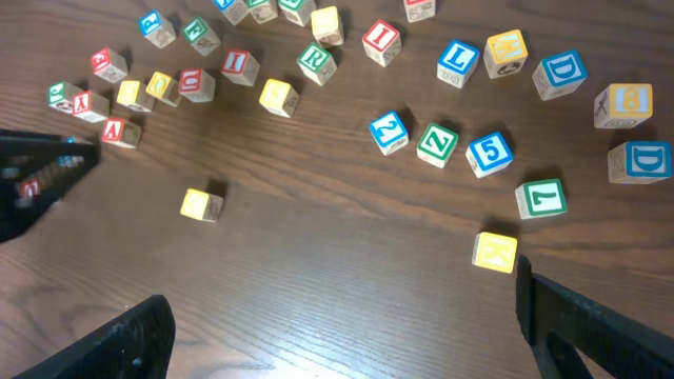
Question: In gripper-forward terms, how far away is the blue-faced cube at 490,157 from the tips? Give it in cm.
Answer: Approximately 22cm.

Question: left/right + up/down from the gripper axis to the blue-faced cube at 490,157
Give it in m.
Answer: 0.14m to the right and 0.03m down.

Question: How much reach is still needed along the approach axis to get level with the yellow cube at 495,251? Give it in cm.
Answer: Approximately 18cm.

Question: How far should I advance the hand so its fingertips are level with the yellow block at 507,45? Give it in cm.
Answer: Approximately 28cm.

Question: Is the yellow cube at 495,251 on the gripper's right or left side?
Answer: Right.

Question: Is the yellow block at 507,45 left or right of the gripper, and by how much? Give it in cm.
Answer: 16cm to the right.

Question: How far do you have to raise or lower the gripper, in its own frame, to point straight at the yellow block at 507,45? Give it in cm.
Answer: 6cm up.

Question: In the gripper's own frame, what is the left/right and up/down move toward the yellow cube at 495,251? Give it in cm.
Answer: 14cm to the right and 10cm down.

